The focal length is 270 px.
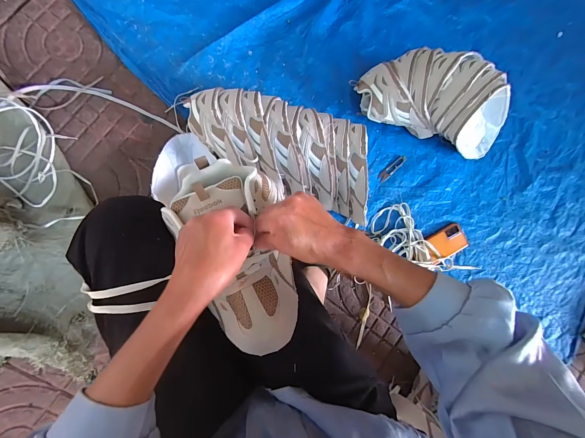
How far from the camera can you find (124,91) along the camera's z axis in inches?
26.61

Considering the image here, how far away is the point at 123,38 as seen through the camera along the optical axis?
678 mm

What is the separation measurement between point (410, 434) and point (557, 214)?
85.2 cm

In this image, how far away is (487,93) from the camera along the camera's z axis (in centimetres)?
59.9

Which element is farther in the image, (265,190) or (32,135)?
(32,135)

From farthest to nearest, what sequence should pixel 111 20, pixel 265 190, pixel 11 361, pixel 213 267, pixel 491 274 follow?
pixel 491 274 > pixel 111 20 > pixel 11 361 > pixel 265 190 > pixel 213 267

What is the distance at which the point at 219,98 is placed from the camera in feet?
1.867

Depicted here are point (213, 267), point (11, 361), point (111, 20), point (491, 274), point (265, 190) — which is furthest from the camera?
point (491, 274)

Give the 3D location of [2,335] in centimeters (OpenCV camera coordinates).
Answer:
(-54.8, 22.1, 51.1)

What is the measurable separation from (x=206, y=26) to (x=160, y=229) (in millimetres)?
663

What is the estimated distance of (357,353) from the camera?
711mm

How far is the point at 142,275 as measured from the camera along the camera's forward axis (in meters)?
0.300

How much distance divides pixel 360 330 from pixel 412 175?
45.1cm

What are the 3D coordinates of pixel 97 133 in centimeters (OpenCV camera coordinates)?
(-47.7, -20.9, 65.9)

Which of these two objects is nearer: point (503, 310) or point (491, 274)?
point (503, 310)

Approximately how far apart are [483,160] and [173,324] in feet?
2.972

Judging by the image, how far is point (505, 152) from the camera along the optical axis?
80.2 centimetres

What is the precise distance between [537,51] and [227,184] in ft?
3.573

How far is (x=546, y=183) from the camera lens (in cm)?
79.9

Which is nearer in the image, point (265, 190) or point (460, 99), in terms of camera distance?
point (265, 190)

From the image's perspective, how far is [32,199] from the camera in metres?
0.608

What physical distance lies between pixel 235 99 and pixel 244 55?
9.75 inches

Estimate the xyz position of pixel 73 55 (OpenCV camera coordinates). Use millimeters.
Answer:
(-542, -404, 668)
